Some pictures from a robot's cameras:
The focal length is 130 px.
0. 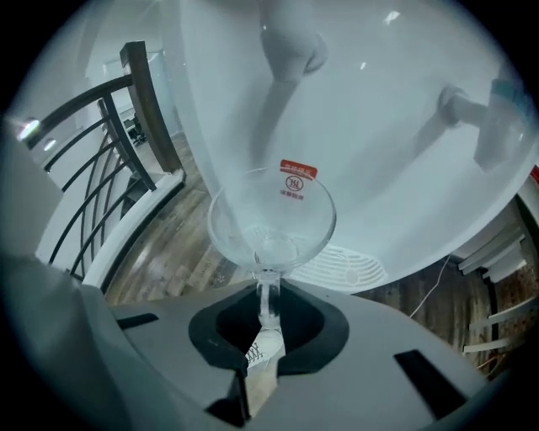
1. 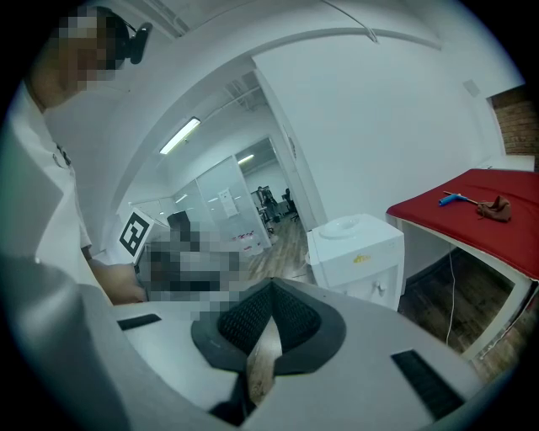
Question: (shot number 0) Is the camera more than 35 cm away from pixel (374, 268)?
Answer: no

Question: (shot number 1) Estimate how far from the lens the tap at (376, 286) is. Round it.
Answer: 33 cm

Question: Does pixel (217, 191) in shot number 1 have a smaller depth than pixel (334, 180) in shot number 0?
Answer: no

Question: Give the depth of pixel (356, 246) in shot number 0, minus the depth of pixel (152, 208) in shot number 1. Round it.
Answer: -256 cm

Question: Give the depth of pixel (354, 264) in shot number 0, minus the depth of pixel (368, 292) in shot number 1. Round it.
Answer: -19 cm

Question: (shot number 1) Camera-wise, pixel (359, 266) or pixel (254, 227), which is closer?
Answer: pixel (359, 266)

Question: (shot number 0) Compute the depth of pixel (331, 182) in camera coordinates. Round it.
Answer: 10 cm

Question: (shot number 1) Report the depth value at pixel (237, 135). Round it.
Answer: 245 cm

